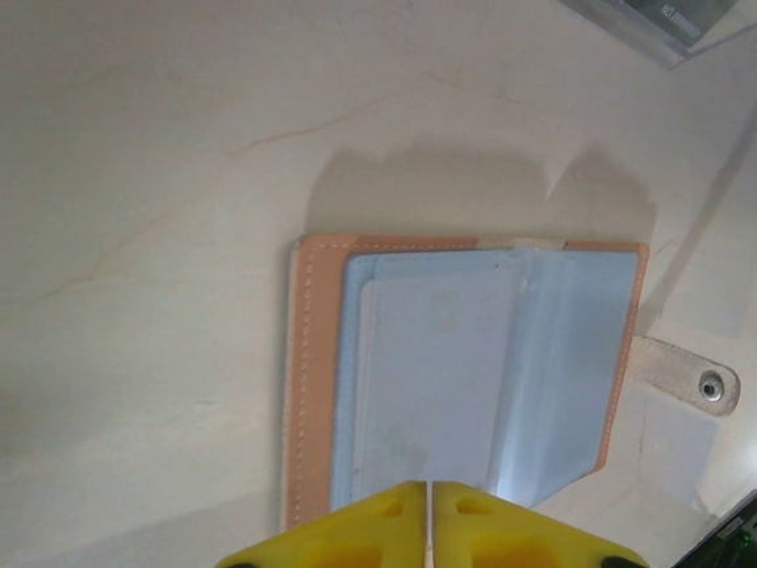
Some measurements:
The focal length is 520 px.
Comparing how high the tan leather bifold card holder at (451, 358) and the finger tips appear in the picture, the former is higher.
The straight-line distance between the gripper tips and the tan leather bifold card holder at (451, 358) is 61mm.
